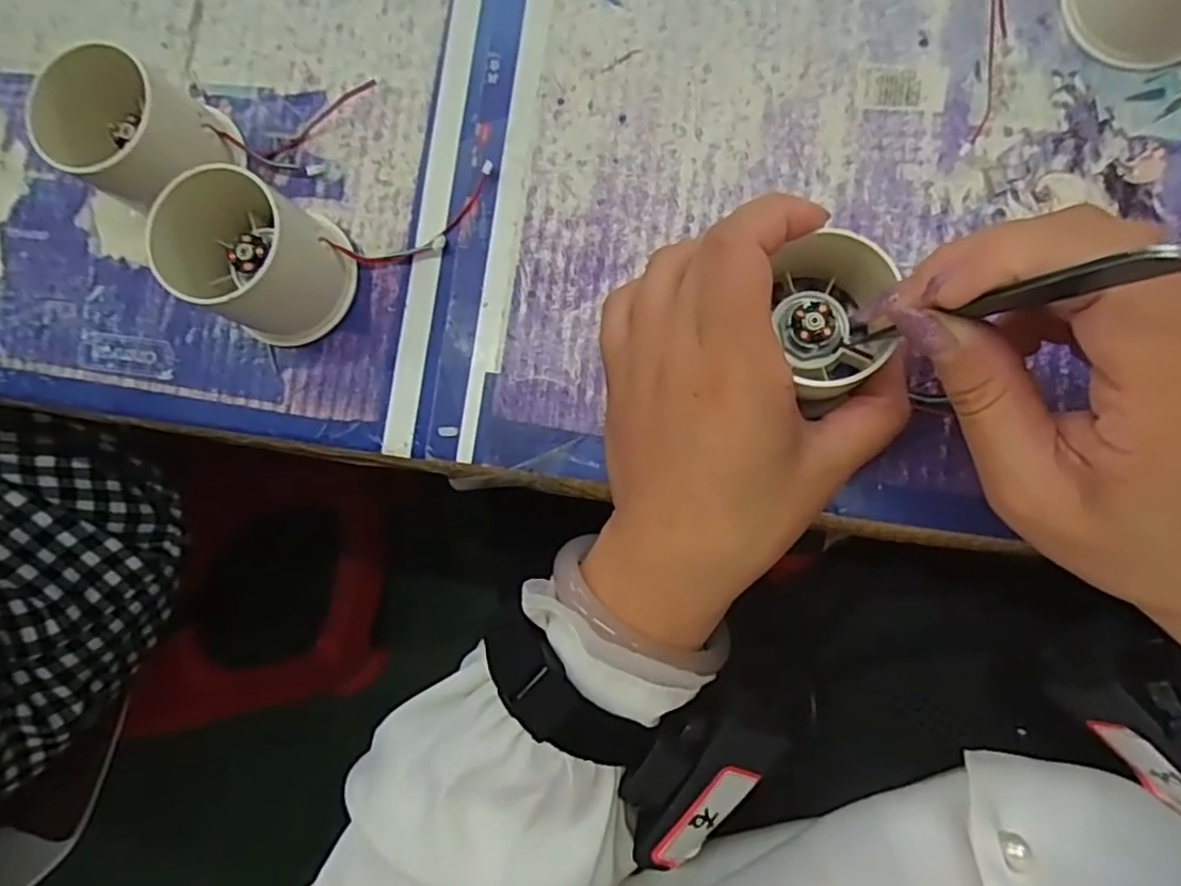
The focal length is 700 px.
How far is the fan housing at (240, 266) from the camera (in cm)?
27.1
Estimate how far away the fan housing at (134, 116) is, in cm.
27.7
